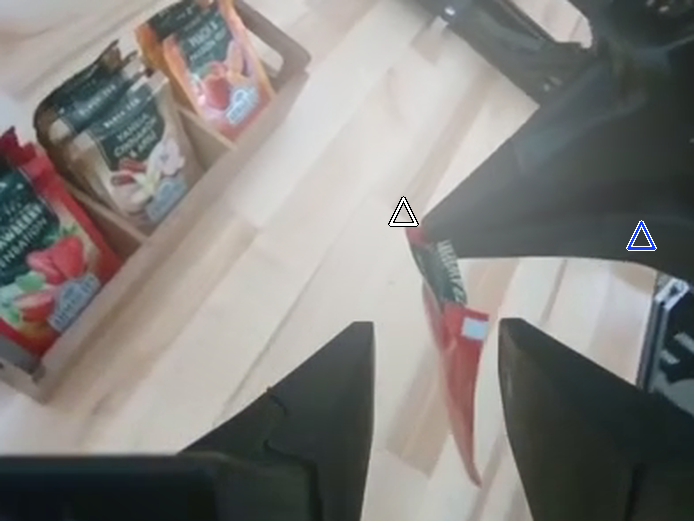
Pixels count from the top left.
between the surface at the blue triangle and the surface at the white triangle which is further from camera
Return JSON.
{"result": "surface at the white triangle"}
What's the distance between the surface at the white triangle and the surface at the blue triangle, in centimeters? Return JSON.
{"result_cm": 28.7}
